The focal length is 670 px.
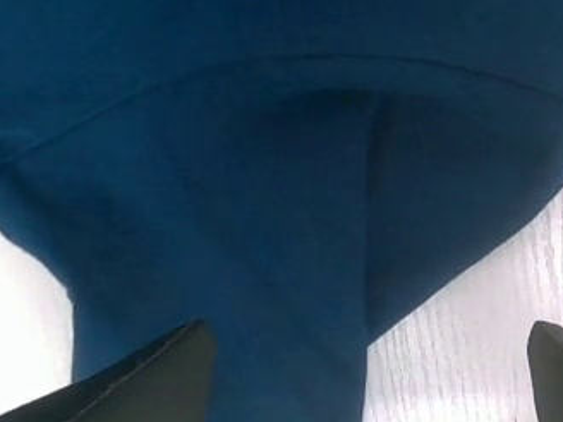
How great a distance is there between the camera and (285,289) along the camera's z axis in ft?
0.69

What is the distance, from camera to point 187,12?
0.20 m

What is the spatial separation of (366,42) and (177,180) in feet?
0.23

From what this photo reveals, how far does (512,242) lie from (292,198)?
67mm

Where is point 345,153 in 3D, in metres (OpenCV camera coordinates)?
(0.019, -0.017, 0.197)

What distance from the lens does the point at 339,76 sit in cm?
18.9

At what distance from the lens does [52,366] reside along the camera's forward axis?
0.24 metres

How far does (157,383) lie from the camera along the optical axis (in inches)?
4.46

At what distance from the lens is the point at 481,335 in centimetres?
20.5

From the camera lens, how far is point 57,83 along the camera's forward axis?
205 millimetres

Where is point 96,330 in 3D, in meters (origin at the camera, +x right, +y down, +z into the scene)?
(-0.058, 0.038, 0.224)

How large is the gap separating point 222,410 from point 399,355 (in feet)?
0.20

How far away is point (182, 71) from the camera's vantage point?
0.20 meters

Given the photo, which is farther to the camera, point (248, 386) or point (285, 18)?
point (248, 386)

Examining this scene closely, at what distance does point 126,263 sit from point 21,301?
43 millimetres

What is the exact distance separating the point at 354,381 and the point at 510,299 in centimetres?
5.7

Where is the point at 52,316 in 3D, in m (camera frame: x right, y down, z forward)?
(-0.076, 0.036, 0.236)

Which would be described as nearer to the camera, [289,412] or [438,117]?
[438,117]

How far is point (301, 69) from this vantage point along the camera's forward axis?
193 mm

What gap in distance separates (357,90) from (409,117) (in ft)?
0.05
